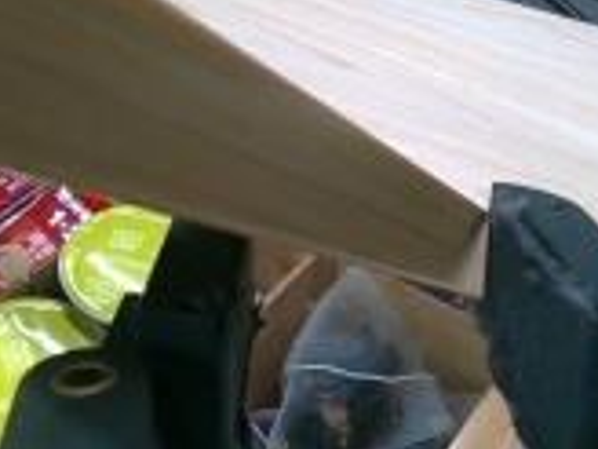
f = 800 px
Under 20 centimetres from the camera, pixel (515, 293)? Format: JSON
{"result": true}
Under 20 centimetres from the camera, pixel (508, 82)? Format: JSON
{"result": false}
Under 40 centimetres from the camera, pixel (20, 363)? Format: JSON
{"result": true}
